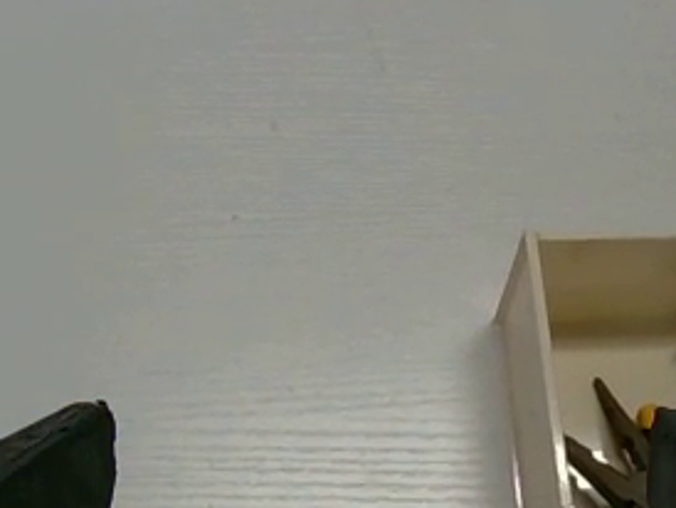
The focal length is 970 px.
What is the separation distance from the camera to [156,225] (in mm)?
436

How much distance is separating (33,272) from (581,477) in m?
0.245

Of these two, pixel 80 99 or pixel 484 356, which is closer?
pixel 484 356

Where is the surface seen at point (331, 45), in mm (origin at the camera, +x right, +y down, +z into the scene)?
(-2, -103, 489)

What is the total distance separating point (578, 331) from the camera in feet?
1.349

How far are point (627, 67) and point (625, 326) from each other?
5.82 inches

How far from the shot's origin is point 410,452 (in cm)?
38.8

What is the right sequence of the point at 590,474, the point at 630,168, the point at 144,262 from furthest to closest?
the point at 630,168, the point at 144,262, the point at 590,474

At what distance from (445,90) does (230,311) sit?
0.510ft

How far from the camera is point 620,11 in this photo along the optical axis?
50.6cm

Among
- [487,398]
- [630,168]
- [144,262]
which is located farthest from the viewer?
[630,168]

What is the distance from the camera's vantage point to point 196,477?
382mm

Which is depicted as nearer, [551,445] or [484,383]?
[551,445]

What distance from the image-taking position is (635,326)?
412 mm

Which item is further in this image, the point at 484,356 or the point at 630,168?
the point at 630,168

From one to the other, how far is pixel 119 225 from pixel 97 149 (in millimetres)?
42

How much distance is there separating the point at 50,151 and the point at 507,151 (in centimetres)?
21.0

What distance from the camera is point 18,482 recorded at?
0.383ft

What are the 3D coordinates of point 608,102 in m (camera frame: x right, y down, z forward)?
(0.134, -0.075, 0.476)

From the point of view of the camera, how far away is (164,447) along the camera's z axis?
0.387 metres

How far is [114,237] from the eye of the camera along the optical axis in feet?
1.421

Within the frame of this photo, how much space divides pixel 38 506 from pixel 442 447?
0.926ft

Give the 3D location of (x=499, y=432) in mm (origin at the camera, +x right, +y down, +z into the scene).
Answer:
(67, 74, 393)
